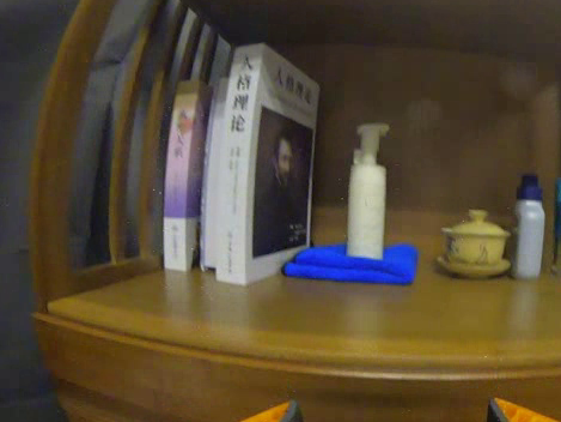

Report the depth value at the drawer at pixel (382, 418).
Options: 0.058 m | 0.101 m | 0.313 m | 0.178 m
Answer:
0.178 m
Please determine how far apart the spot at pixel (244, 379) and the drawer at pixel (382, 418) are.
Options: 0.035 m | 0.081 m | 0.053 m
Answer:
0.081 m
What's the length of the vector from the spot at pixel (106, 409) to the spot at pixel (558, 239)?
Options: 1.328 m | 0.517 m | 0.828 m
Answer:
0.517 m
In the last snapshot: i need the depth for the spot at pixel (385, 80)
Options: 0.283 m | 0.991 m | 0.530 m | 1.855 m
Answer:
0.530 m
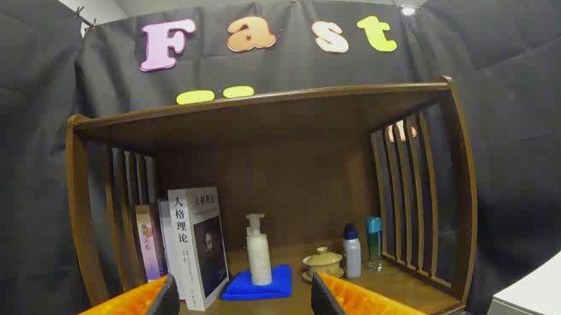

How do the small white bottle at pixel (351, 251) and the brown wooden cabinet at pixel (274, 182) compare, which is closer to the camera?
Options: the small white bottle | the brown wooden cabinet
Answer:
the small white bottle
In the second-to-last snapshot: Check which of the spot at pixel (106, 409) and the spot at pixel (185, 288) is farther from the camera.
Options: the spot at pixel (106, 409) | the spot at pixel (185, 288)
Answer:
the spot at pixel (185, 288)
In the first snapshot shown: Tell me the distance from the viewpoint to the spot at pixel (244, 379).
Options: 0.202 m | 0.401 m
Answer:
0.202 m
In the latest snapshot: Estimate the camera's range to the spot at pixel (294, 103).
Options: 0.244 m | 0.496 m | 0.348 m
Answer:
0.348 m
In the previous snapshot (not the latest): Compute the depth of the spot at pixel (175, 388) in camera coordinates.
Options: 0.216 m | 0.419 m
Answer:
0.216 m
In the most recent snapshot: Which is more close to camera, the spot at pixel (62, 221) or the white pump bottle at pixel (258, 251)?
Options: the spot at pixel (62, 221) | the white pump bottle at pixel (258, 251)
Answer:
the white pump bottle at pixel (258, 251)
